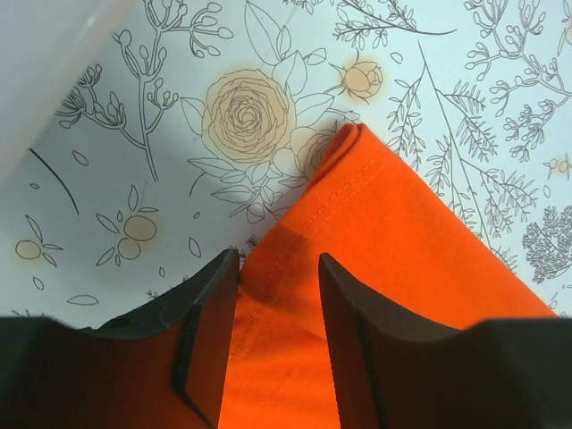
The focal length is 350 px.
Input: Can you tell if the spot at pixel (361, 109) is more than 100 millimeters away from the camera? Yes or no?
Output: yes
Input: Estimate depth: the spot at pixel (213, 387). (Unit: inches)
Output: 3.8 inches
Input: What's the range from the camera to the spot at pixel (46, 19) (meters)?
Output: 0.120 meters
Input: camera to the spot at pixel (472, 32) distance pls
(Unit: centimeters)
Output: 17.0 centimeters
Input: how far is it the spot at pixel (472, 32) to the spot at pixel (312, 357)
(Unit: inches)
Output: 7.1 inches
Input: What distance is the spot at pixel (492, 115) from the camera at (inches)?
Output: 7.3 inches
